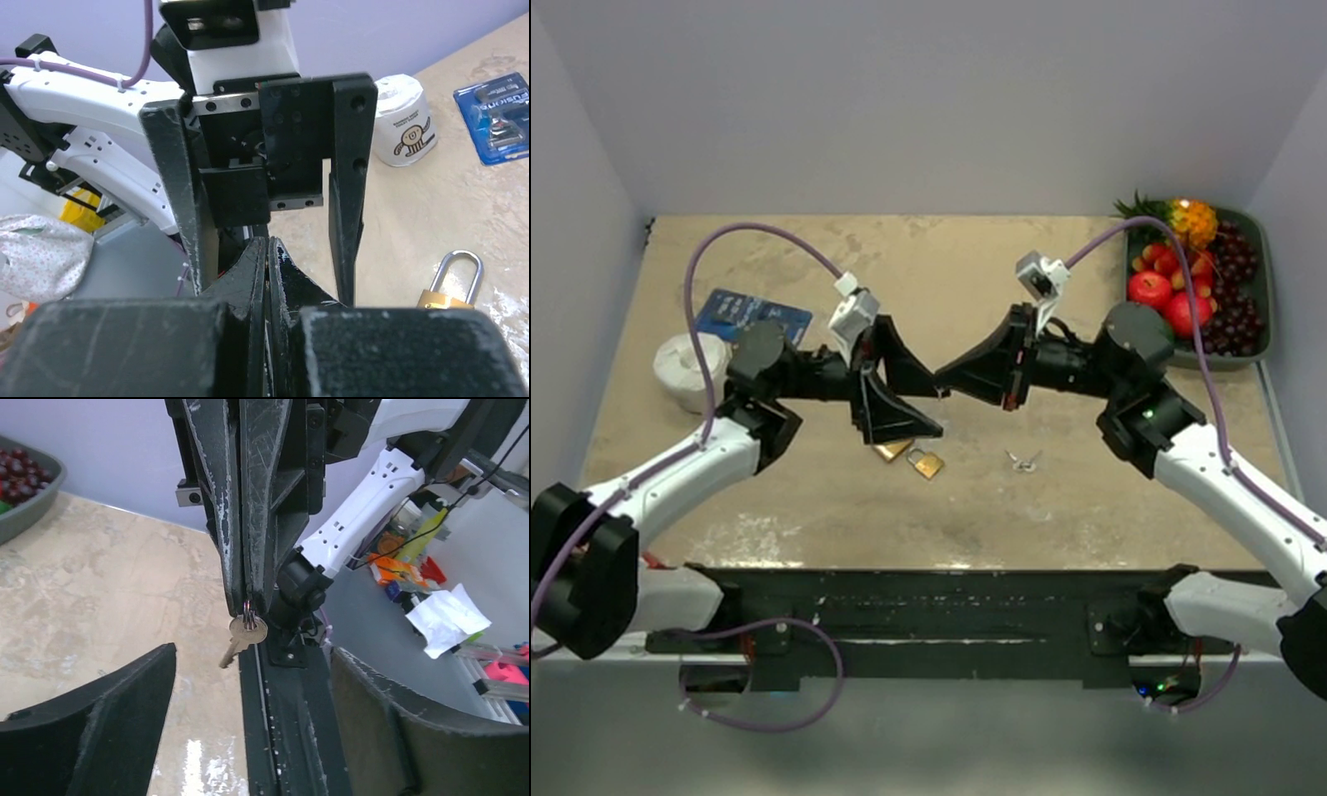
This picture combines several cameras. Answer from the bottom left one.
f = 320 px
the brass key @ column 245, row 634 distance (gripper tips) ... 3.2 centimetres
